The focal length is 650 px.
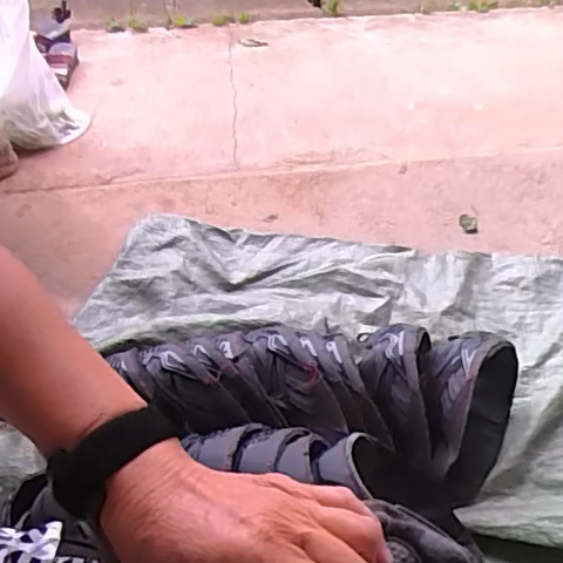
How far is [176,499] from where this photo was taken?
0.30 m

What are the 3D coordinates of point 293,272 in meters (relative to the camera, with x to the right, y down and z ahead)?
(0.021, -0.015, 1.123)

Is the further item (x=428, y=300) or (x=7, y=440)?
(x=428, y=300)

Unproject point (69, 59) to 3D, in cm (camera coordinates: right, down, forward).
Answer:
(-52.6, -55.2, 161.5)

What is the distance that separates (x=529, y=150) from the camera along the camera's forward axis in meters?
1.48

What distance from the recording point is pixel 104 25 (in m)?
1.84

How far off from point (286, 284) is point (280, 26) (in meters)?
1.09

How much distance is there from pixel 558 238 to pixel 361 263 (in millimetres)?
400

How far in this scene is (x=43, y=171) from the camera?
4.407ft

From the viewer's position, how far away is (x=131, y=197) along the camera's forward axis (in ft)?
4.17

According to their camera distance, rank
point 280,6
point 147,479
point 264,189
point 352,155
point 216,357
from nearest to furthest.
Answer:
point 147,479 → point 216,357 → point 264,189 → point 352,155 → point 280,6

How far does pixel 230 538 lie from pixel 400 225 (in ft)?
3.33

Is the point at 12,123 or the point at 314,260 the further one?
the point at 12,123

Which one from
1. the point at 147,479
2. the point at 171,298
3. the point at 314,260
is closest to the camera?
the point at 147,479

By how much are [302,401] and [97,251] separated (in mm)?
529

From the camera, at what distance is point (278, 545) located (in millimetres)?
276

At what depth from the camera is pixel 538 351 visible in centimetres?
99.5

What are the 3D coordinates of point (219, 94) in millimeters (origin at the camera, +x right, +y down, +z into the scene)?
(-149, -454, 1576)

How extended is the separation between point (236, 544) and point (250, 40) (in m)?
1.75

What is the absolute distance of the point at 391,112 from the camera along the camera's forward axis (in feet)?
5.31

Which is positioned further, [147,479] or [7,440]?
[7,440]

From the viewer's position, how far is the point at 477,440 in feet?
2.96

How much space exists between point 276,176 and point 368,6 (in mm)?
1096
